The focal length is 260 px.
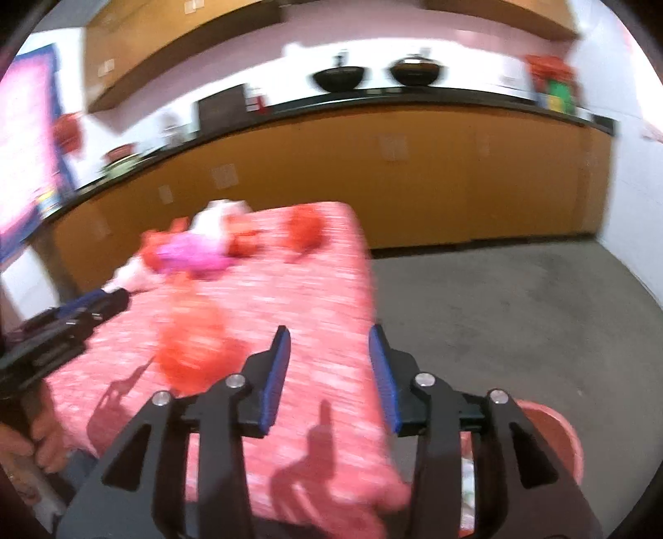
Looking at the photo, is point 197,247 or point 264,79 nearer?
point 197,247

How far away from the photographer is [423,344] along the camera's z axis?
811 millimetres

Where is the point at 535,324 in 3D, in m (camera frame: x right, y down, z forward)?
(0.792, 0.210, 0.728)

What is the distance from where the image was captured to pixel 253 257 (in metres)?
0.410

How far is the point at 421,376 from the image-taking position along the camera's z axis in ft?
0.253

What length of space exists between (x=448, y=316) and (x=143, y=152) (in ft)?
7.995

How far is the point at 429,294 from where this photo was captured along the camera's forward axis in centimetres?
100.9

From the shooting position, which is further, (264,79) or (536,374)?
(264,79)

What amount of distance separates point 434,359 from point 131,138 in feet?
8.593

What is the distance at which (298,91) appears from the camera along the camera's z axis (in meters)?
1.304

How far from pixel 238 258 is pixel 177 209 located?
1089 millimetres

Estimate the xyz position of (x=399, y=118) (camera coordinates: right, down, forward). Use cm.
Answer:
(28.7, -63.2, 89.6)

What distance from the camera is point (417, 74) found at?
0.913 metres

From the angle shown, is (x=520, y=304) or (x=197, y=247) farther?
(x=520, y=304)

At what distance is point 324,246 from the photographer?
0.399 m

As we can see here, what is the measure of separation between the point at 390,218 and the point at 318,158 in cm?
43.1

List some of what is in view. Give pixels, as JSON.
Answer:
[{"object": "red bin", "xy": [559, 431]}]

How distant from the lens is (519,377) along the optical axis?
58.8cm
